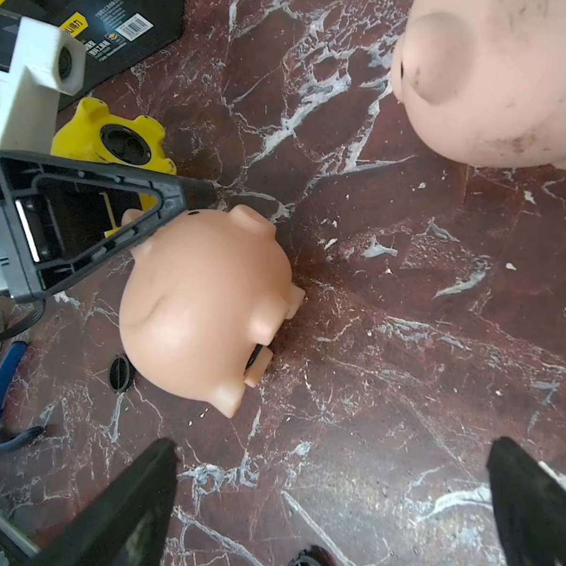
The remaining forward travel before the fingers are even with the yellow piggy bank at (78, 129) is 0.25 metres.
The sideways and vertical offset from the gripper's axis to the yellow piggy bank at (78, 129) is 0.22 metres to the left and 0.04 metres up.
